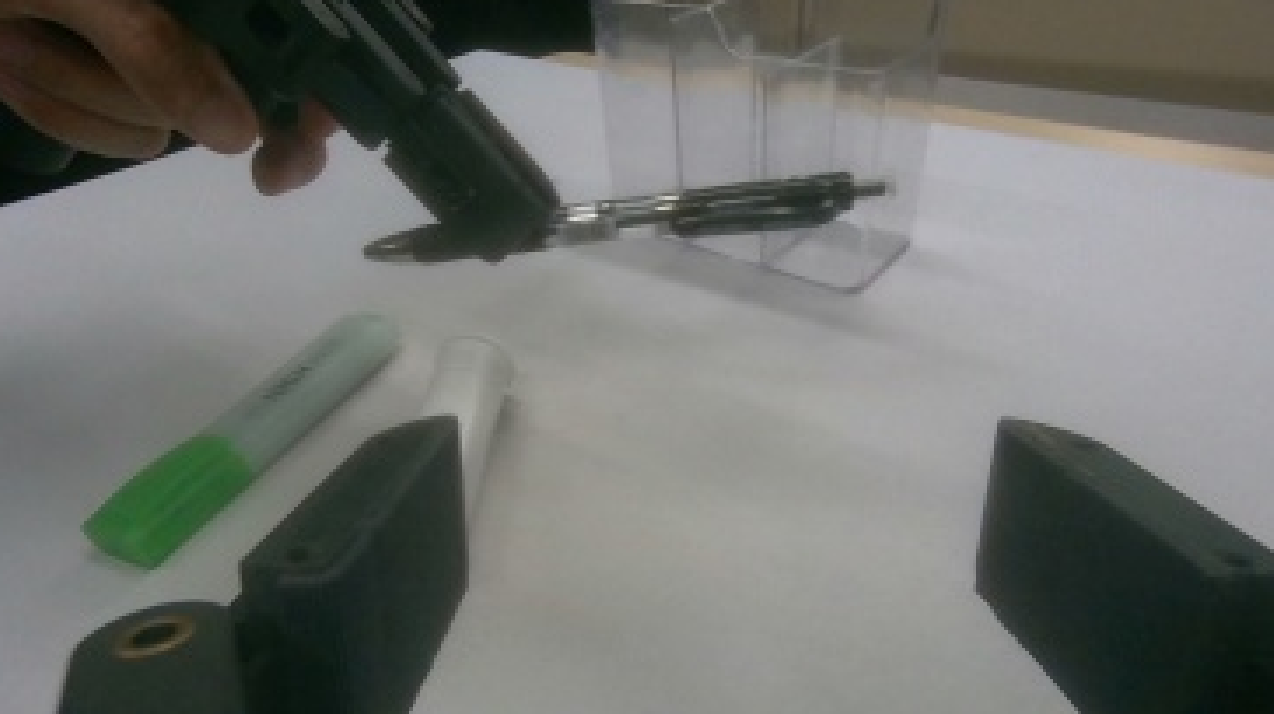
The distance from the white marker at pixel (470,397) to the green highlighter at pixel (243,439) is 2.9 inches.
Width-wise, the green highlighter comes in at 0.9 inches.
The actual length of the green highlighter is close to 4.6 inches.
